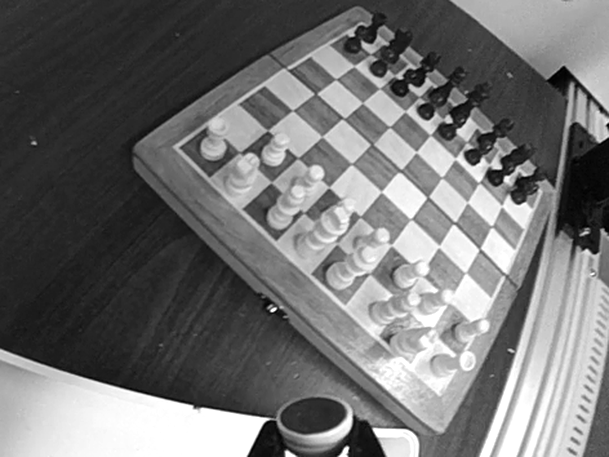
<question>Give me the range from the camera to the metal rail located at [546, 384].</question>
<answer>338 mm</answer>
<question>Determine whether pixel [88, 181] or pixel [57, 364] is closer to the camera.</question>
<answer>pixel [57, 364]</answer>
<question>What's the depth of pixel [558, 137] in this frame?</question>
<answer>490 mm</answer>
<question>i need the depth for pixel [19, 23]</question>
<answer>303 mm</answer>
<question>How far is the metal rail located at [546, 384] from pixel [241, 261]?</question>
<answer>294 mm</answer>
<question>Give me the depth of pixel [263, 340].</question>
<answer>279 mm</answer>
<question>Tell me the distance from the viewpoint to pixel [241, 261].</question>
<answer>272 mm</answer>
